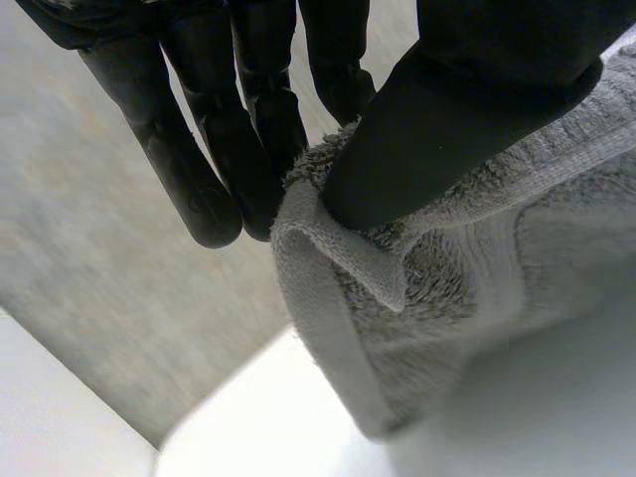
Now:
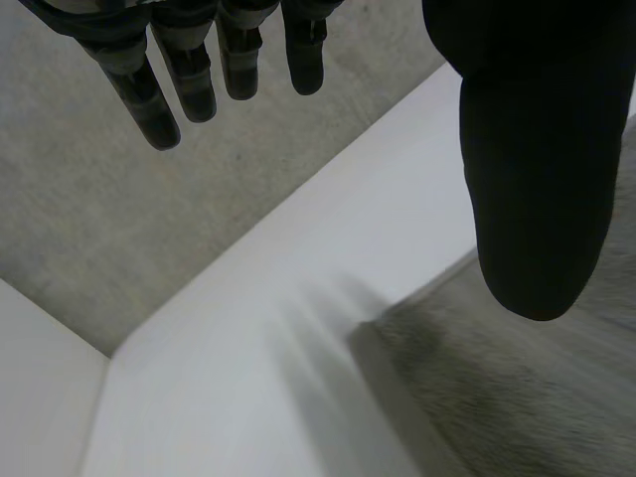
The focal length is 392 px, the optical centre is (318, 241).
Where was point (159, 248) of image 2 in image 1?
[209, 341]
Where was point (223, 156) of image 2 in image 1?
[269, 256]
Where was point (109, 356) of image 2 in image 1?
[157, 447]
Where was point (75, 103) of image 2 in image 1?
[147, 216]
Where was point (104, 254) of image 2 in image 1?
[161, 347]
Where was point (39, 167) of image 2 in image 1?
[113, 270]
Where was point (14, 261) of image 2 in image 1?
[83, 355]
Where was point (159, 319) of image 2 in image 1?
[207, 410]
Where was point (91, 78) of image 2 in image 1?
[163, 194]
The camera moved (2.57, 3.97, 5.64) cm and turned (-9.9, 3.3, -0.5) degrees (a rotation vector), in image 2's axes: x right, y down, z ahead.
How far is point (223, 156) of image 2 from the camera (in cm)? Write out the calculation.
In image 1: (269, 256)
Lens distortion: small
Corrected for the turn = (269, 256) rotated by (9.9, -3.3, 0.5) degrees = (245, 187)
Parallax in y = 187 - 156 = 31 px
Pixels from centre = 187 - 241 = -54 px
Depth = (focal length × move down - pixels from centre × move ahead) / parallax = (392 × 3.97 - (-54) × 5.64) / 31 = (1556.24 - (-304.56)) / 31 = 1860.8 / 31 = 60.0 cm
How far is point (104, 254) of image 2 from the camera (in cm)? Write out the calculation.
In image 1: (161, 347)
Lens distortion: small
Corrected for the turn = (161, 347) rotated by (9.9, -3.3, 0.5) degrees = (139, 277)
Parallax in x = 139 - 104 = 35 px
Pixels from centre = 139 - 318 = -179 px
Depth = (focal length × move right - pixels from centre × move ahead) / parallax = (392 × 2.57 - (-179) × 5.64) / 35 = (1007.44 - (-1009.56)) / 35 = 2017 / 35 = 57.6 cm
